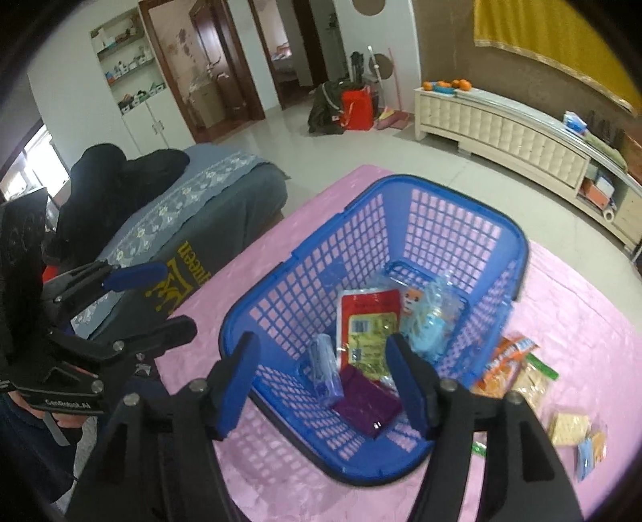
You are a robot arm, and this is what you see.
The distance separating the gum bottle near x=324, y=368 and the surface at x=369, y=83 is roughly 187.5 centimeters.
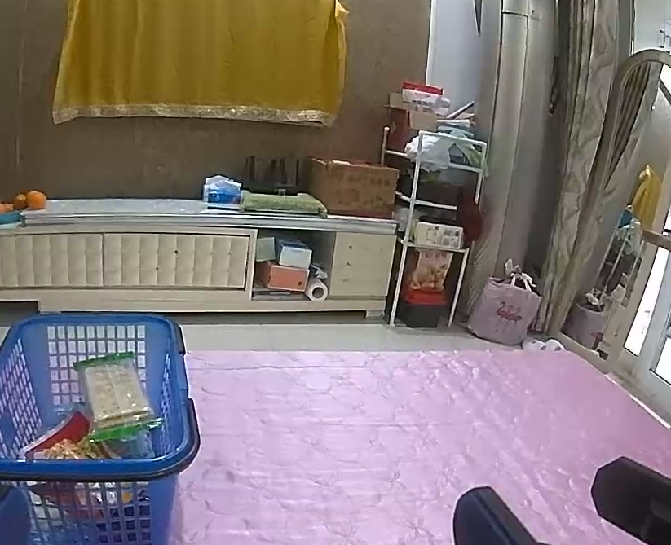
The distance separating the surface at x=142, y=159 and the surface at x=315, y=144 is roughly 72.7 centimeters.
